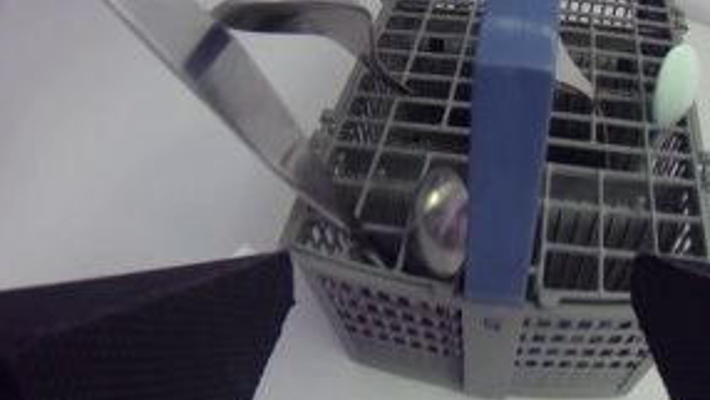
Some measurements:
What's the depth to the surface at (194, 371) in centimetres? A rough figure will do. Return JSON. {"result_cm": 7}
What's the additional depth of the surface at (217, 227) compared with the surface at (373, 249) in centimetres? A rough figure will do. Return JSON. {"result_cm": 16}
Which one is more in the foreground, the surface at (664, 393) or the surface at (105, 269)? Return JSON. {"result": "surface at (664, 393)"}
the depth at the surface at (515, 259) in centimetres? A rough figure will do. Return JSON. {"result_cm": 15}
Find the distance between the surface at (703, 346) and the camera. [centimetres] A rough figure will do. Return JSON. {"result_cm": 7}
